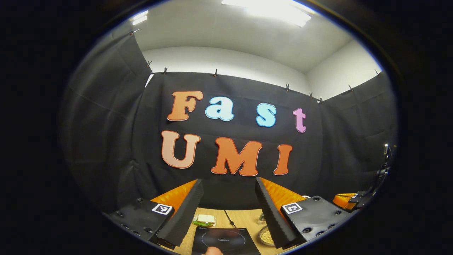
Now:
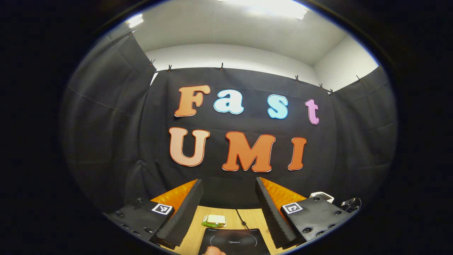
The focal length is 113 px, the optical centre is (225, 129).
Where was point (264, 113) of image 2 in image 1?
[253, 120]
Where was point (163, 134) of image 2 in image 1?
[156, 136]
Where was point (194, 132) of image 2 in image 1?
[185, 136]
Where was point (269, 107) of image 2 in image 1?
[258, 115]
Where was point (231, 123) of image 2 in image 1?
[221, 129]
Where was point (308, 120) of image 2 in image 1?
[294, 128]
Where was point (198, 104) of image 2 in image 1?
[190, 109]
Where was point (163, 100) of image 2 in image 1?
[157, 103]
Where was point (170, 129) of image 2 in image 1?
[163, 132]
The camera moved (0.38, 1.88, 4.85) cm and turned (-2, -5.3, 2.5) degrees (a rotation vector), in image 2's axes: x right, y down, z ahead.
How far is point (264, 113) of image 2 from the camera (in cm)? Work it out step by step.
Match in image 1: (253, 120)
Lens distortion: small
Corrected for the turn = (253, 120) rotated by (2, 5.3, -2.5) degrees = (264, 114)
Disparity in y = 114 − 113 = 1 px, too small to triangulate
Depth ≈ 80.1 cm
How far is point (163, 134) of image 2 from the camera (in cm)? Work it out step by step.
Match in image 1: (156, 136)
Lens distortion: too large to triangulate
Depth ≈ 77.9 cm
